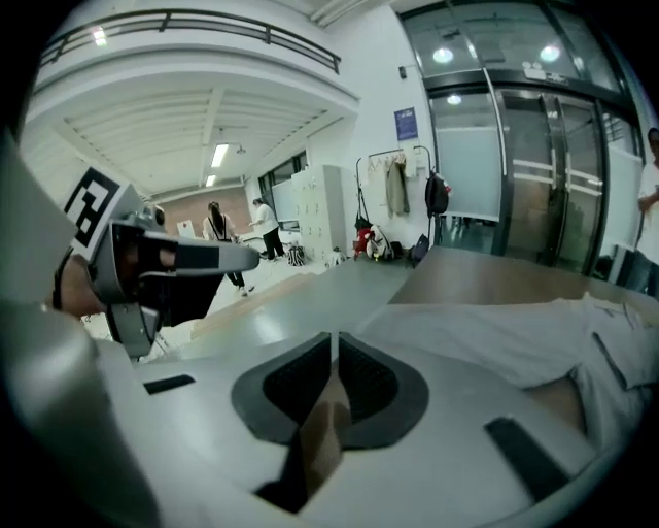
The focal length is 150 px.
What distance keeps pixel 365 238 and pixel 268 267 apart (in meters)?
2.176

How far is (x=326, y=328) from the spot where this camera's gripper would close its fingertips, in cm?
126.6

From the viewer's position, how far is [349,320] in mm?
1304

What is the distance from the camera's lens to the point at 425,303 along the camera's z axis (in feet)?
0.870

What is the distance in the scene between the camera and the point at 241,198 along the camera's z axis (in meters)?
5.648

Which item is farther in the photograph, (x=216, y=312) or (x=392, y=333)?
(x=216, y=312)

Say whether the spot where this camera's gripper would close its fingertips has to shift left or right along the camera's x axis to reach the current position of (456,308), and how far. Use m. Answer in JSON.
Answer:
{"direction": "right", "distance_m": 0.235}

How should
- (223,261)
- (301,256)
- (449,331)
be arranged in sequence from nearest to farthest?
(223,261) < (449,331) < (301,256)

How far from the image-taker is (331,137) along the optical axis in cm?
241.5

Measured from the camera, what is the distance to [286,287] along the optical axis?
220.4 cm

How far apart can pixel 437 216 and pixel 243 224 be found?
21.717 feet

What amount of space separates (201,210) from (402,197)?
6520mm

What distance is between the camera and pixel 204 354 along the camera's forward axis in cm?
98.5

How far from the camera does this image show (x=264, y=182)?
5245 mm

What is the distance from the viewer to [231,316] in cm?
164.9

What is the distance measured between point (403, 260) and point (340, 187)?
1.650m

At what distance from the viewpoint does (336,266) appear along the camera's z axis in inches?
92.52

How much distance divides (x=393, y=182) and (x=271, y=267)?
2.790 meters

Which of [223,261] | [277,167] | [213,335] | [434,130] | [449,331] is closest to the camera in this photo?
[223,261]

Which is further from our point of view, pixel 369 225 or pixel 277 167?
pixel 277 167

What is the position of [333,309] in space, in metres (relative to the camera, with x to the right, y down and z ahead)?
(0.011, 0.498, 1.452)

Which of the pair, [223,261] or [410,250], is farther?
[410,250]

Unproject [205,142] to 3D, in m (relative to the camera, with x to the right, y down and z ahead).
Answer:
(-2.252, -2.053, 1.918)

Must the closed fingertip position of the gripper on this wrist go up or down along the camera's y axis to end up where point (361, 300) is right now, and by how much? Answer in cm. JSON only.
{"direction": "down", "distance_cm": 37.4}

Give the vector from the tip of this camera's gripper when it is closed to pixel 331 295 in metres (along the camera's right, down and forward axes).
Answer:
(-0.003, 0.355, 1.568)

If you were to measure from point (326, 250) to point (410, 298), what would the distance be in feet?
8.486

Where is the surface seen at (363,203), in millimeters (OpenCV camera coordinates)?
(500, -850, 2324)
